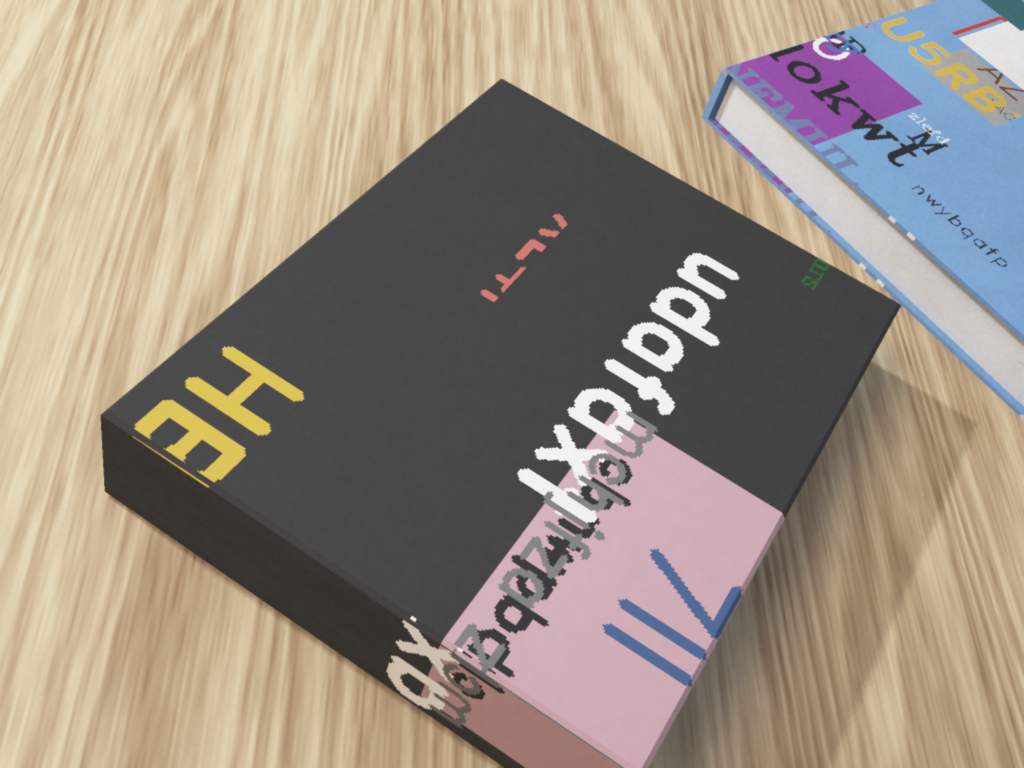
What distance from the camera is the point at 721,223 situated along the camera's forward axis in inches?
9.25

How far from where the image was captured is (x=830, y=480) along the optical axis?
0.229m

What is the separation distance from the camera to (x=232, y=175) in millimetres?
244

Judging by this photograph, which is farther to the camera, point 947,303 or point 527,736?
point 947,303

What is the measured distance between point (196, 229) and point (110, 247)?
1.7cm

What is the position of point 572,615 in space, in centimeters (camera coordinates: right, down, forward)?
(0.9, 3.3, 17.2)

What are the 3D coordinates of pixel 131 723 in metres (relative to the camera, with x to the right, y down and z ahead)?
(-0.054, 0.048, 0.171)

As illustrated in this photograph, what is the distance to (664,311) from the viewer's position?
21.6cm

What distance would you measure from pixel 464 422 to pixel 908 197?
0.129 meters

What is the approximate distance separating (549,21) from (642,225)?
0.098 meters

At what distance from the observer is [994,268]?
0.256 m

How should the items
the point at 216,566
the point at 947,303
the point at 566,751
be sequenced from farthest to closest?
the point at 947,303, the point at 216,566, the point at 566,751

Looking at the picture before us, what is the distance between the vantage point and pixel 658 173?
0.788 feet

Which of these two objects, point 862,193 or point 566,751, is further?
point 862,193

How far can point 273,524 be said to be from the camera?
17.1 centimetres

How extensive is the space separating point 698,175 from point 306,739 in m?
0.161

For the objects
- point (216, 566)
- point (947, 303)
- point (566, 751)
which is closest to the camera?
point (566, 751)

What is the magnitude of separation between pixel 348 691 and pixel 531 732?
30 millimetres

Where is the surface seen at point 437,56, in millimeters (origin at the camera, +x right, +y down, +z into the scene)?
(-18, -77, 285)

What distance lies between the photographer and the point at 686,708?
0.192m

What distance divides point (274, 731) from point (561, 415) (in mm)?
65

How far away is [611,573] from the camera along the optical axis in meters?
0.178

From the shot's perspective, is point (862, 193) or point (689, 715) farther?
point (862, 193)
